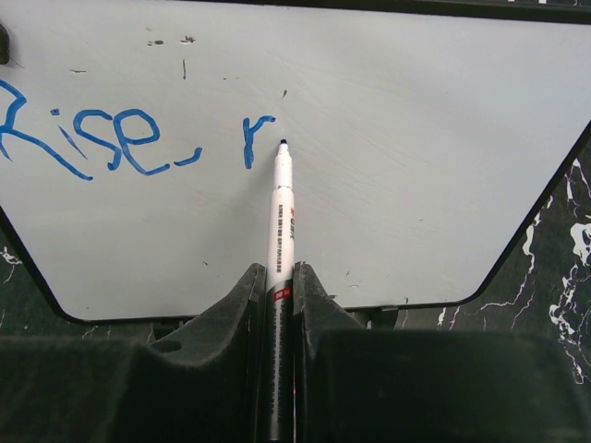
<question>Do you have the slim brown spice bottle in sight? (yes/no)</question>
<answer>No</answer>
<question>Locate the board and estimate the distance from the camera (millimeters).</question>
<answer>(444, 148), 194 millimeters</answer>
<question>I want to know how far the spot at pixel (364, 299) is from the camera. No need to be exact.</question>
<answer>Around 284 millimeters</answer>
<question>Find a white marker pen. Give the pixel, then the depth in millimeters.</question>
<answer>(281, 212), 158 millimeters</answer>
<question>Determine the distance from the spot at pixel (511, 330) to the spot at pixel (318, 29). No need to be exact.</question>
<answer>Around 309 millimeters</answer>
